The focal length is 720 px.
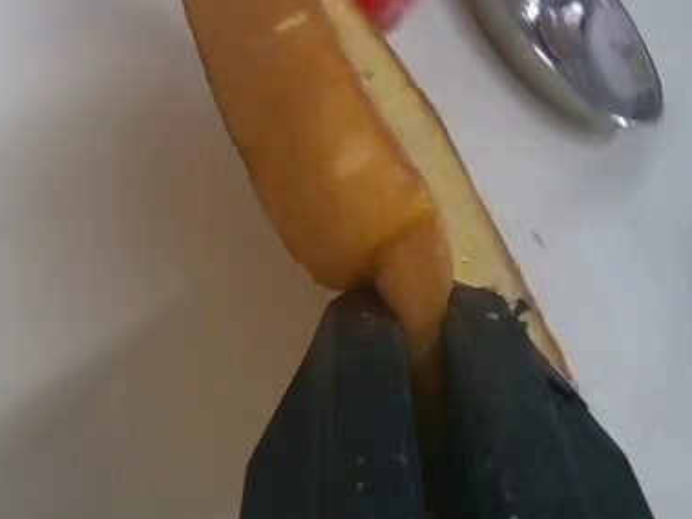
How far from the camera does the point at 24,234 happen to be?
0.145 metres

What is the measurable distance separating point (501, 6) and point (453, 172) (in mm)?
225

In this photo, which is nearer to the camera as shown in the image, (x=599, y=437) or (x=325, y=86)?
(x=599, y=437)

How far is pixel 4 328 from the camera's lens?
0.134m

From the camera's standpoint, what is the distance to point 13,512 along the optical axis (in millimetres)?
121

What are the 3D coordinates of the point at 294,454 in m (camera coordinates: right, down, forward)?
(-0.005, 0.018, 0.066)

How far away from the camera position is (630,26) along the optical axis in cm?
38.4

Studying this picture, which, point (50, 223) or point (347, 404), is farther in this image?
point (50, 223)

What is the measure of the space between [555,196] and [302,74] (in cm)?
22.6

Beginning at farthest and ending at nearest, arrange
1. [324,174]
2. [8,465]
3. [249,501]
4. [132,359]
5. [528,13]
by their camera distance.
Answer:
[528,13] > [132,359] > [8,465] > [324,174] > [249,501]

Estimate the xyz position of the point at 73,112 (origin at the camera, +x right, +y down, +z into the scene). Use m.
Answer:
(-0.063, -0.034, 0.165)

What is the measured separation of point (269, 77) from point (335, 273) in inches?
1.12

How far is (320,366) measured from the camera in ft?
0.242

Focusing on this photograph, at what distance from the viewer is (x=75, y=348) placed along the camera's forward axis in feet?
0.463

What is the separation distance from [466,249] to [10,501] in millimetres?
86

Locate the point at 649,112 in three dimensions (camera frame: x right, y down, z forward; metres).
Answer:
(0.150, -0.073, 0.356)

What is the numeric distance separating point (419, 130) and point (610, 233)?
0.764 feet

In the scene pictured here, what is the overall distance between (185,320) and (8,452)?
4.6cm

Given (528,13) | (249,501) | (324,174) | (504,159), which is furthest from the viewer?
(528,13)

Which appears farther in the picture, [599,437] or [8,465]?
[8,465]

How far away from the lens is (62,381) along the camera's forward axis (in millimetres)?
137

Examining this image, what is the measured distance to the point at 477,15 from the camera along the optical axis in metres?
0.324

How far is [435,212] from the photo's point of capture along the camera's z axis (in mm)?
88
